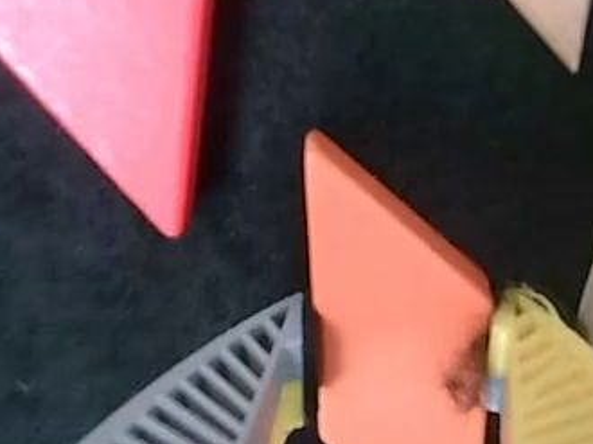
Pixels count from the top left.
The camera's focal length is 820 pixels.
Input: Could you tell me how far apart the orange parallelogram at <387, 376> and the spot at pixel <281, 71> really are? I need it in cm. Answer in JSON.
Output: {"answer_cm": 4.9}
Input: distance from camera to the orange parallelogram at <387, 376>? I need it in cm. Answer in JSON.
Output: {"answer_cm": 12.1}
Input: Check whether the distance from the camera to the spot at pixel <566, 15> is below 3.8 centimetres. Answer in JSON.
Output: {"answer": false}
